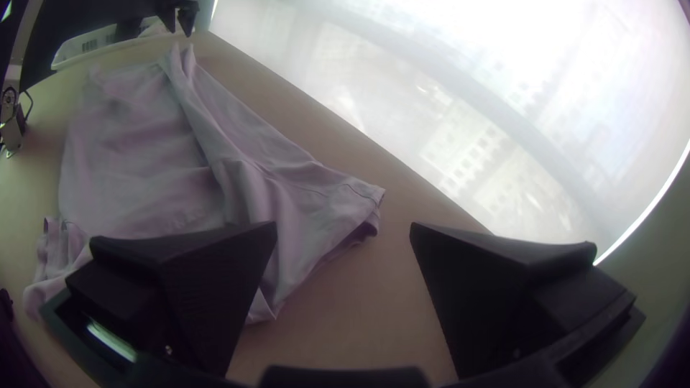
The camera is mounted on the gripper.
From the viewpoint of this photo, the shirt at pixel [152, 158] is 11 in away.
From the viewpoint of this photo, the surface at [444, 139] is 25 in away.
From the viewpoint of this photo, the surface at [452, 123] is 24 in away.
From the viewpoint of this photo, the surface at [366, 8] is 24 in away.
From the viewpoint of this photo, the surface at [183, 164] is 11 in away.
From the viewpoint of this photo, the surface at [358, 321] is 9 in away.
